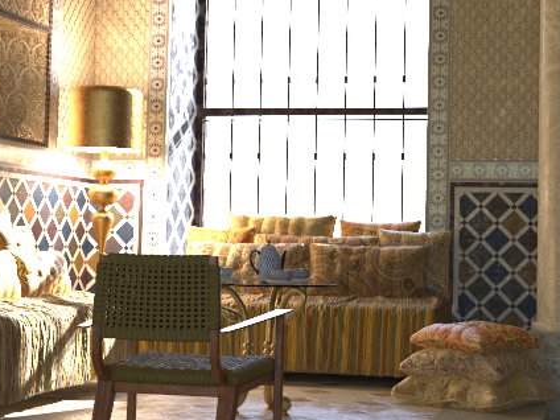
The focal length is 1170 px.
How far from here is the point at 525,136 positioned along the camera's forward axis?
11573 mm

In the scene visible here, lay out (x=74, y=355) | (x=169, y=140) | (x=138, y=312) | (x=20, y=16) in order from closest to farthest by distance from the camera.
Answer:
1. (x=138, y=312)
2. (x=74, y=355)
3. (x=20, y=16)
4. (x=169, y=140)

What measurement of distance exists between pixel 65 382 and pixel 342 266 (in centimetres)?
311

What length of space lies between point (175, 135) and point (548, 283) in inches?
176

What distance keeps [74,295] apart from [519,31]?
200 inches

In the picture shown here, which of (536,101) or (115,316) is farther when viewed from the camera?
(536,101)

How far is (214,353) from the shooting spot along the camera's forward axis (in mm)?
5618

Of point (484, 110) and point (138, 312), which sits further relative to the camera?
point (484, 110)

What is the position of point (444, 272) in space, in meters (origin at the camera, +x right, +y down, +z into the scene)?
(1.59, 0.61, 11.26)

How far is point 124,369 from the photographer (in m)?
5.91

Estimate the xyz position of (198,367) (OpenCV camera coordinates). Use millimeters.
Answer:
(-401, 783, 5856)

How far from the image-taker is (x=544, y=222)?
10685 mm

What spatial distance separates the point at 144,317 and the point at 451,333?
14.0 feet

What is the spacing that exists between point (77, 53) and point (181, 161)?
165cm

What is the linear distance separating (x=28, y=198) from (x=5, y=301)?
247 cm

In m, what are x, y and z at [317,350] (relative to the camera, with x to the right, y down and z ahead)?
(0.35, 1.28, 10.67)

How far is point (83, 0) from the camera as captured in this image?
12.5 m

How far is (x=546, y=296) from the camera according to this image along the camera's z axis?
419 inches

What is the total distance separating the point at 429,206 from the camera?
1180 centimetres

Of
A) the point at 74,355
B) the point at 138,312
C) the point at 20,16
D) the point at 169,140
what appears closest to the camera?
the point at 138,312

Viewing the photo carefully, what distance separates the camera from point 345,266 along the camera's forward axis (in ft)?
36.8

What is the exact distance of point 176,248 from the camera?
1294cm

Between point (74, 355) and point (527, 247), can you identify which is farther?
point (527, 247)
